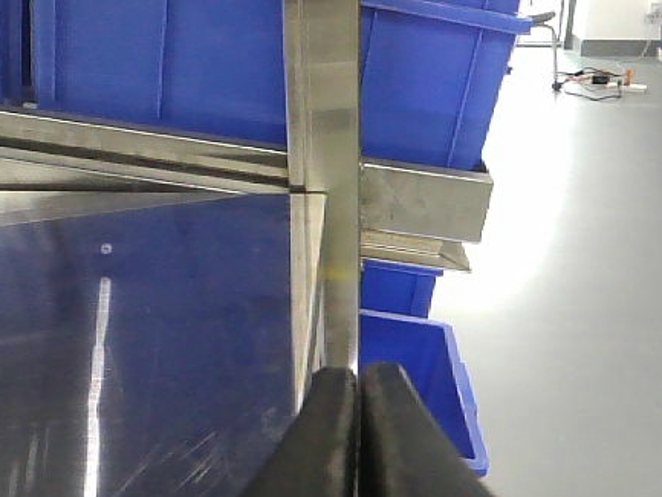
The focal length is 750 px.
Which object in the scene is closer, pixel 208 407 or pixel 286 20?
pixel 208 407

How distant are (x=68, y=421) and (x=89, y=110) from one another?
44.7 cm

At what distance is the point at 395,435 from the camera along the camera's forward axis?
0.308ft

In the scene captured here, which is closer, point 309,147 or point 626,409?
point 309,147

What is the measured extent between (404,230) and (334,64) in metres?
0.196

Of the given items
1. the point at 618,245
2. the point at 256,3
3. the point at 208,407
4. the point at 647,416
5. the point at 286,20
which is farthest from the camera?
the point at 618,245

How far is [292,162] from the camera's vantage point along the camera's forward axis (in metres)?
0.672

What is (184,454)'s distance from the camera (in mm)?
354

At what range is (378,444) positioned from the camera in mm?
95

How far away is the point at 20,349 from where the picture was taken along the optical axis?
1.432 ft

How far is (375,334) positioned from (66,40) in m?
0.727

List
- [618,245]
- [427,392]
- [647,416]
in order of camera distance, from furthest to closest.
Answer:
[618,245] → [647,416] → [427,392]

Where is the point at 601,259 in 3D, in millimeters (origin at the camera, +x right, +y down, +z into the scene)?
(843, 34, 2344)

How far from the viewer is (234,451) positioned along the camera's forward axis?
35.5cm

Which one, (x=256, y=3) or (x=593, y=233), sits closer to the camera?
(x=256, y=3)

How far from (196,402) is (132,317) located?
0.104 metres

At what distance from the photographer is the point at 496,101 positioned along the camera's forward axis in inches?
29.02

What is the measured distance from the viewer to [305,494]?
0.080 m

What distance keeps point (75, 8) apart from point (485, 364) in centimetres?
135.3

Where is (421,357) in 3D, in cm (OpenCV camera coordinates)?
(14.9, 18.2, 126.1)

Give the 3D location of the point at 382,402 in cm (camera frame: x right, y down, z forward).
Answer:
(0.7, 2.1, 10.2)

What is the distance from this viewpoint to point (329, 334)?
73.0cm

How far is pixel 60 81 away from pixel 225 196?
8.37 inches
